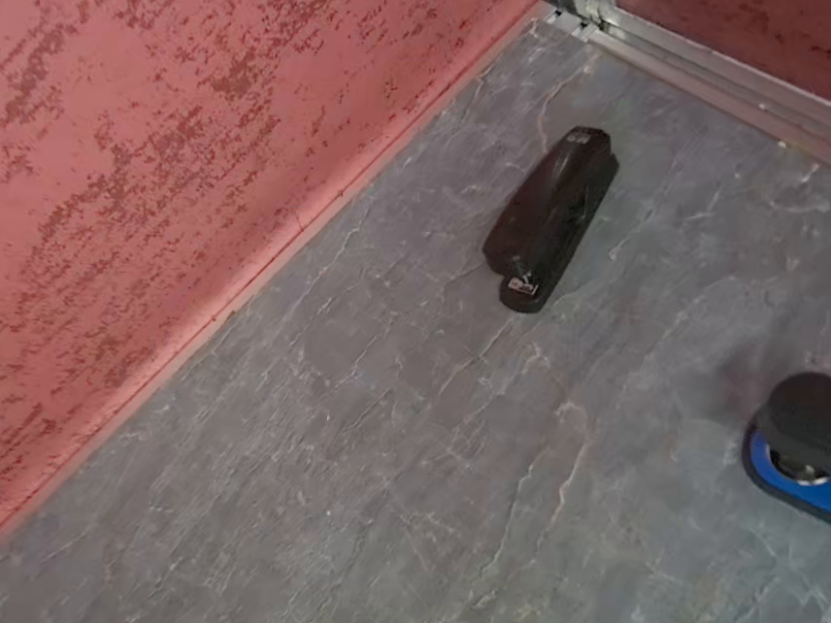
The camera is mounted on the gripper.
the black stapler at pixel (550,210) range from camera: 37.2 centimetres
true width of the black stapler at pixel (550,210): 4.9 centimetres
